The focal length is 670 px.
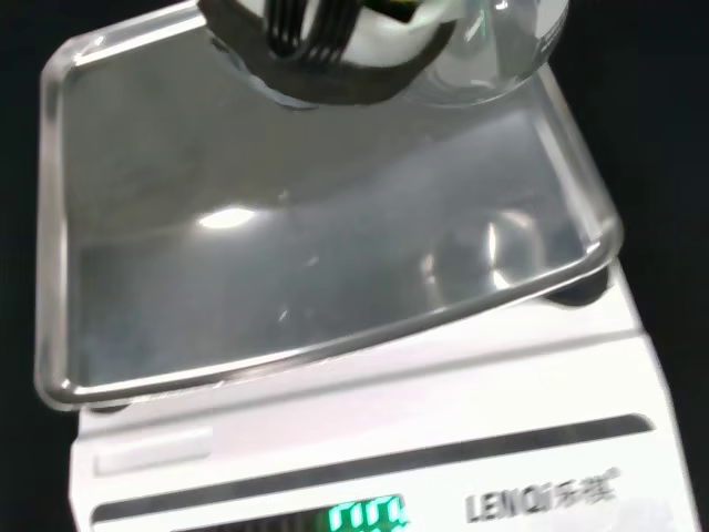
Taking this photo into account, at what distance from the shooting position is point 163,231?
24.8 centimetres

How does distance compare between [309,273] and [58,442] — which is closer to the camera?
[309,273]

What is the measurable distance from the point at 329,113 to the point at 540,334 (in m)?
0.11

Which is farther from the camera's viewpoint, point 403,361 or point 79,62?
point 79,62

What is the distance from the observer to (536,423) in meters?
0.20

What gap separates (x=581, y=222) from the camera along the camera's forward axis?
213 mm

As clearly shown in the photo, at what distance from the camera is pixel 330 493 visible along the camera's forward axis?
0.691ft

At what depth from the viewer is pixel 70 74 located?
290 millimetres

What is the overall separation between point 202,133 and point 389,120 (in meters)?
0.07

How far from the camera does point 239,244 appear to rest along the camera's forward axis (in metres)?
0.24

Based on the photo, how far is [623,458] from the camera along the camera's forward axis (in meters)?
0.20

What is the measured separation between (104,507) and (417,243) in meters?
0.13

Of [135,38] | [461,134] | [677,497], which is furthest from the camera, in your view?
[135,38]

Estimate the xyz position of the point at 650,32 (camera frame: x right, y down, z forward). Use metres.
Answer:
(0.133, -0.107, 0.311)

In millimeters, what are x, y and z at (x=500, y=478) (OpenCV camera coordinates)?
(43, 63, 204)

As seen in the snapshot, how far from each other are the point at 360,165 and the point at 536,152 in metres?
0.06

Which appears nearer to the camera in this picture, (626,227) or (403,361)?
(403,361)

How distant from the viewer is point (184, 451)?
8.77 inches

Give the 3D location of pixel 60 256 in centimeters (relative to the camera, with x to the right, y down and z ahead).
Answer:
(-10.6, -0.4, 24.4)

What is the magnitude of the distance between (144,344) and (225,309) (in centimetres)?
2.9

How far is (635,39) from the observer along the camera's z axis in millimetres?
311

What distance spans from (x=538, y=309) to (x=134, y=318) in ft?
0.44

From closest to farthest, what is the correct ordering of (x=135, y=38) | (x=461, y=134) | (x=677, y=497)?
(x=677, y=497) → (x=461, y=134) → (x=135, y=38)
